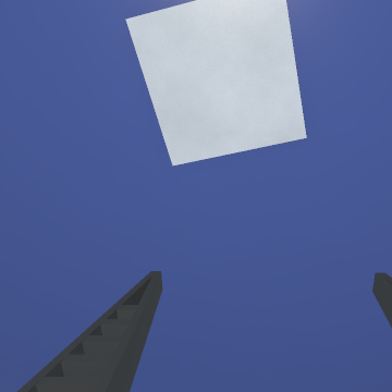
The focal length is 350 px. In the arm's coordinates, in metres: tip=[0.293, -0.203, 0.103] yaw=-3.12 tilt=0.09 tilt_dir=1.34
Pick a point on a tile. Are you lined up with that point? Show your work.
Tile: pixel (220, 76)
Where the gripper would land: (259, 170)
Error right in the picture ≈ -0.026 m
Error up in the picture ≈ 0.061 m
Picture right, in the arm's axes = (cos(yaw), sin(yaw)) = (cos(-3.12), sin(-3.12)) = (-1.000, -0.022)
Picture up, in the arm's axes = (-sin(yaw), cos(yaw)) = (0.022, -1.000)
Move = error right × picture right + error up × picture up = -0.026 × (-1.000, -0.022) + 0.061 × (0.022, -1.000) = (0.027, -0.060) m
New position = tip + move = (0.293, -0.203) + (0.027, -0.060) = (0.320, -0.263) m
Distance to move = √(0.027² + (-0.060)²) = 0.066 m
Lined up (within 0.02 m)? 0.066 ≥ 0.02, so no
